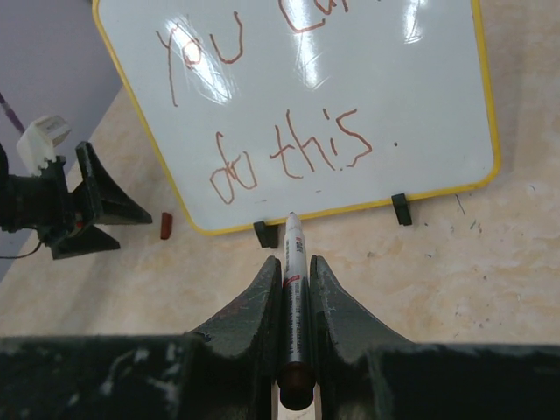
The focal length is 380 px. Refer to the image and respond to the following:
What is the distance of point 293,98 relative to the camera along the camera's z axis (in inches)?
14.28

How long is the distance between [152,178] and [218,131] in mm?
270

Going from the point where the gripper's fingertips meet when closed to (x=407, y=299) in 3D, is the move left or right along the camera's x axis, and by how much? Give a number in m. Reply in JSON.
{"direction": "right", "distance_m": 0.113}

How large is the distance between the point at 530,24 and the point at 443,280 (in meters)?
0.335

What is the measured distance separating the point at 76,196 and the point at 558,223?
501mm

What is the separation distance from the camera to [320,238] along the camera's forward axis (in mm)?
425

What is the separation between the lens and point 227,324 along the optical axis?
83mm

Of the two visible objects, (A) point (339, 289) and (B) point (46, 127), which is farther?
(B) point (46, 127)

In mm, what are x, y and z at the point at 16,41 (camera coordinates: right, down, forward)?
(-488, -313, 737)

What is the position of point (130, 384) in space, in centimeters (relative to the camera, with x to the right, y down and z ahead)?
(-1.3, 1.5, 3.3)

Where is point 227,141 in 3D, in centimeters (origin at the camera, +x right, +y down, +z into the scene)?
(-5.5, -7.3, 40.8)

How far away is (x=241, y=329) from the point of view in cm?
8.0

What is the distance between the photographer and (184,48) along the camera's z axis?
38.0 centimetres

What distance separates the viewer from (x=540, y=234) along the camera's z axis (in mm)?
318

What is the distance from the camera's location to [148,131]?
43.7cm

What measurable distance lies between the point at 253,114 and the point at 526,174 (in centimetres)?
27.5

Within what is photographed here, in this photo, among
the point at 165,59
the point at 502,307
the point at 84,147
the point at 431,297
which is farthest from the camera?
the point at 84,147

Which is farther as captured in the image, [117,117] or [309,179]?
[117,117]

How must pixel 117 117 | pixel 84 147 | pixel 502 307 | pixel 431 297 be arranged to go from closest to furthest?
1. pixel 502 307
2. pixel 431 297
3. pixel 84 147
4. pixel 117 117

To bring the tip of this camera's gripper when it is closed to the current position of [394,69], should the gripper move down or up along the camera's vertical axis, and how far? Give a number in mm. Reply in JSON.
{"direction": "up", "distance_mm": 143}

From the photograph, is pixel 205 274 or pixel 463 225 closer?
pixel 463 225

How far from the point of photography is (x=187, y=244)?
522 millimetres

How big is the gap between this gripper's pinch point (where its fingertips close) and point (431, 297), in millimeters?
239

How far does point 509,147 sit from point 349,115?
172mm

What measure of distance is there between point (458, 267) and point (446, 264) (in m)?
0.011

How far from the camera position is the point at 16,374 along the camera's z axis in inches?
1.33

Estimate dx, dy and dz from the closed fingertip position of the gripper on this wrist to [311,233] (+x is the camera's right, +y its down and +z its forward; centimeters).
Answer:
(3.0, 0.5, 28.5)
